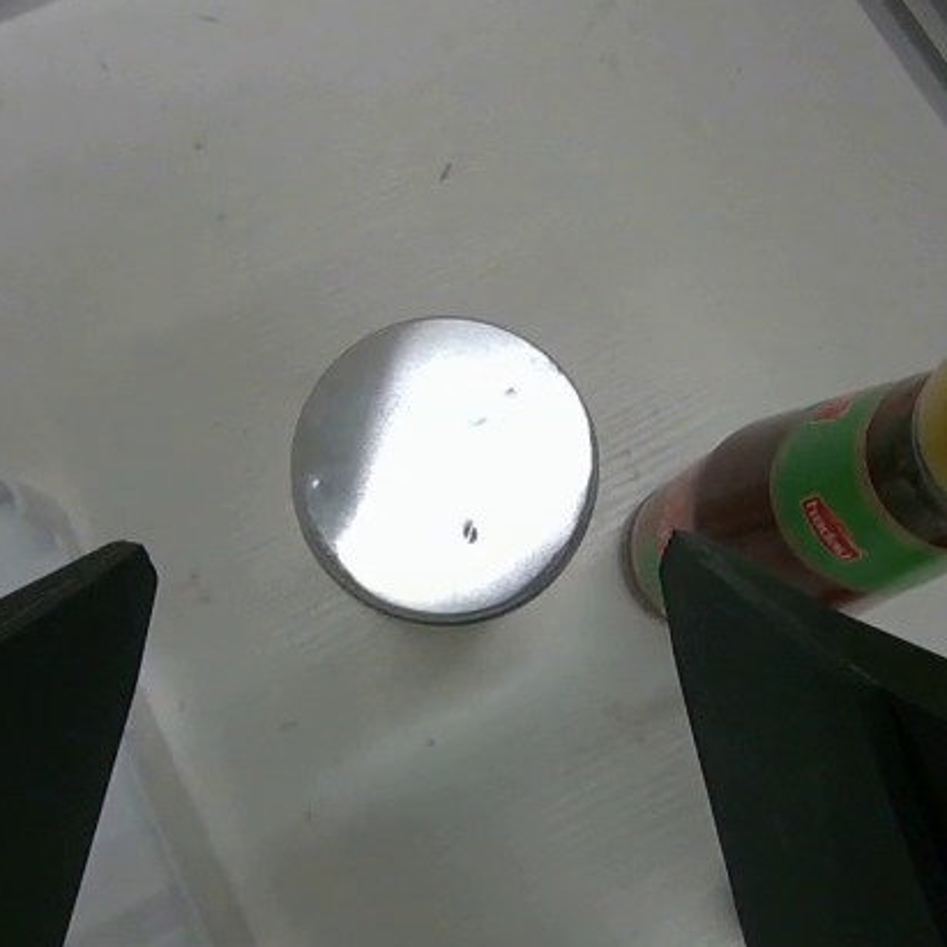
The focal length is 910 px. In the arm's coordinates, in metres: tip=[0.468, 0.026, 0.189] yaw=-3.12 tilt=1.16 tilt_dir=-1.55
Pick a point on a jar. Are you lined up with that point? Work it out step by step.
Jar: pixel (858, 496)
Going straight down, the gripper lands at: (408, 570)
Offset right in the image ≈ 0.081 m
Offset up in the image ≈ 0.011 m
Image right, in the arm's axes = (cos(yaw), sin(yaw)) = (cos(-3.12), sin(-3.12)) = (-1.000, -0.022)
Image up, in the arm's axes = (-sin(yaw), cos(yaw)) = (0.022, -1.000)
Move = offset right × image right + offset up × image up = 0.081 × (-1.000, -0.022) + 0.011 × (0.022, -1.000) = (-0.081, -0.013) m
Target = tip + move = (0.468, 0.026) + (-0.081, -0.013) = (0.387, 0.013) m
Length of the move = √((-0.081)² + (-0.013)²) = 0.082 m
Lined up (within 0.02 m)? 0.082 ≥ 0.02, so no
